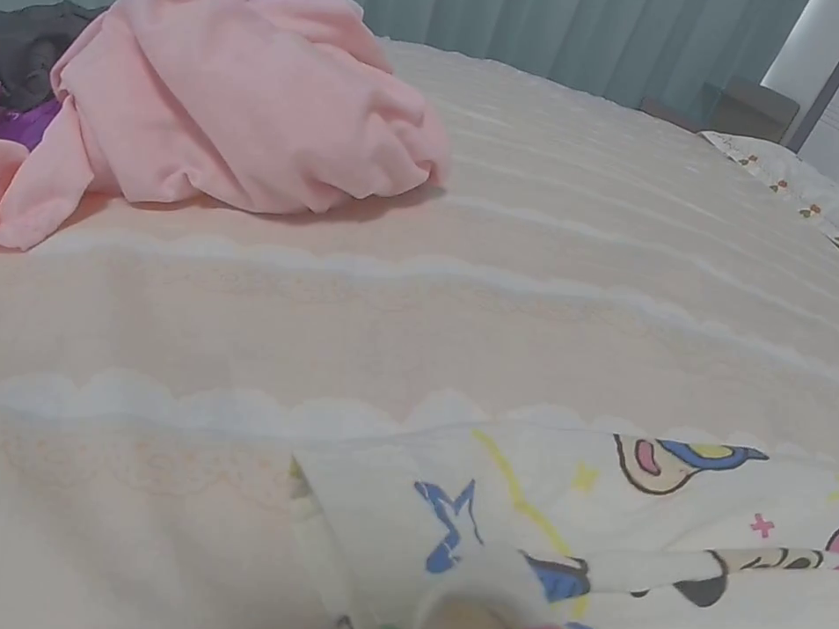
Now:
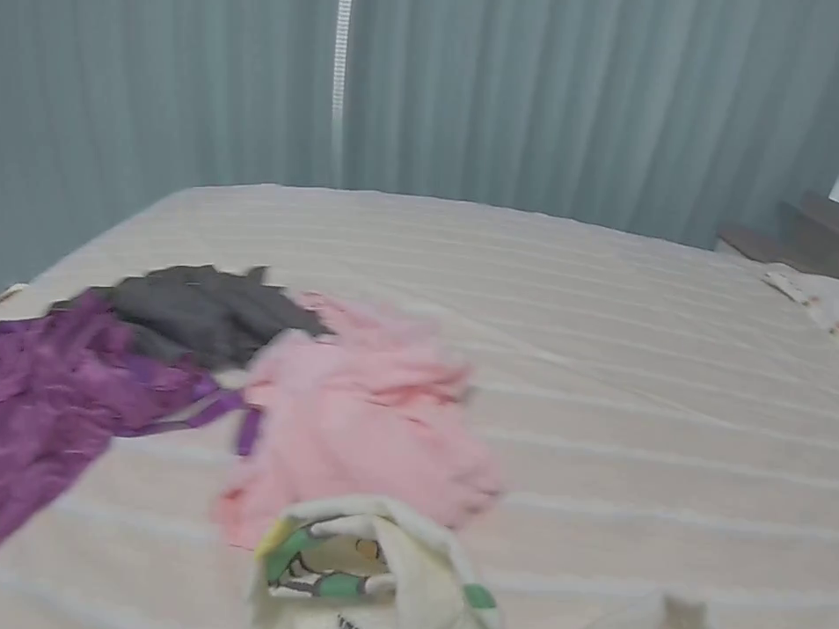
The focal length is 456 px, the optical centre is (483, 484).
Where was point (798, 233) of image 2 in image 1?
[723, 115]
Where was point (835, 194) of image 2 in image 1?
[766, 81]
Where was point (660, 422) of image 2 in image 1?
[629, 187]
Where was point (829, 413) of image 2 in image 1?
[792, 239]
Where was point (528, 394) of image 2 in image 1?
[461, 132]
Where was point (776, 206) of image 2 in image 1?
[701, 87]
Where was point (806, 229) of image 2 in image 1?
[733, 110]
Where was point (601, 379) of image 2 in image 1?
[549, 143]
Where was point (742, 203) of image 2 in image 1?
[666, 80]
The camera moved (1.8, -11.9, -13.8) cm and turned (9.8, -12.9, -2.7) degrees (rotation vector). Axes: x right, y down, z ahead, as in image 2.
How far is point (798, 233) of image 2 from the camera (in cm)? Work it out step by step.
In image 1: (723, 115)
Lens distortion: too large to triangulate
Depth by eye ≈ 126.3 cm
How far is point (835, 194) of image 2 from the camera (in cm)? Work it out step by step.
In image 1: (766, 81)
Lens distortion: too large to triangulate
Depth by eye ≈ 116.3 cm
